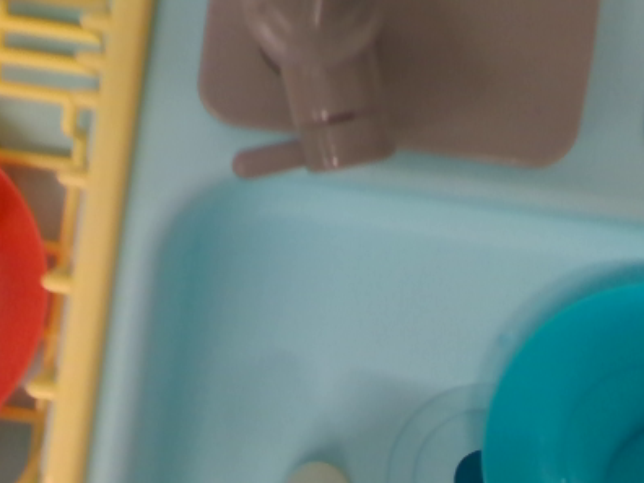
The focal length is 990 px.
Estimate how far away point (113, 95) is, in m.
0.227
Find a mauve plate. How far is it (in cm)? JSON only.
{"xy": [498, 44], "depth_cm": 21.7}
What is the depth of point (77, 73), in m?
0.270
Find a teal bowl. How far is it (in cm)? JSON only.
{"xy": [612, 400], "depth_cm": 28.7}
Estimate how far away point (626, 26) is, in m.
0.229
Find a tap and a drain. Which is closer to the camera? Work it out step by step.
Tap: pixel (322, 60), depth: about 17.6 cm
Drain: pixel (459, 475), depth: about 29.7 cm
Compare the depths: 17.6 < 29.7
Answer: tap
